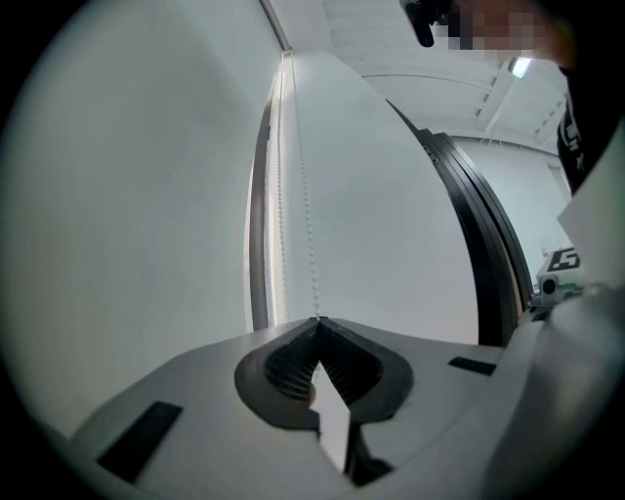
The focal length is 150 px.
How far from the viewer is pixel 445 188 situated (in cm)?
20.5
